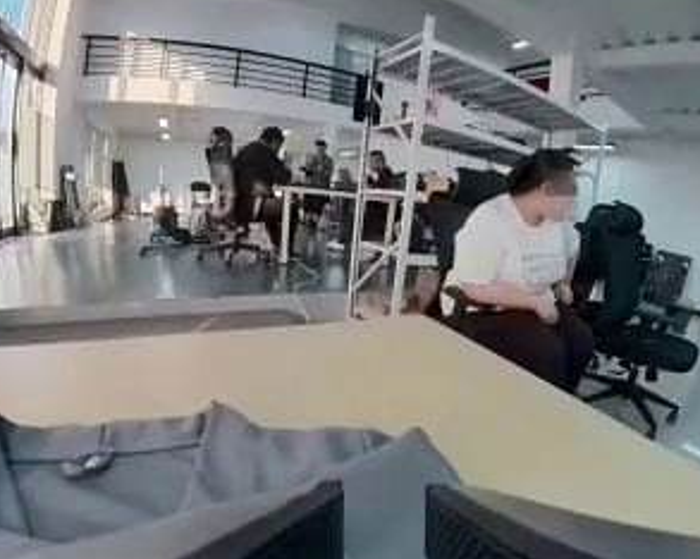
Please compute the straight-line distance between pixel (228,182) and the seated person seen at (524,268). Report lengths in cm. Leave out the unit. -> 260
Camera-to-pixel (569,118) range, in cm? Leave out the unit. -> 246
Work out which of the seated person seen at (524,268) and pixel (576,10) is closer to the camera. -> seated person seen at (524,268)
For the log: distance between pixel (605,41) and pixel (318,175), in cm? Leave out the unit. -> 319
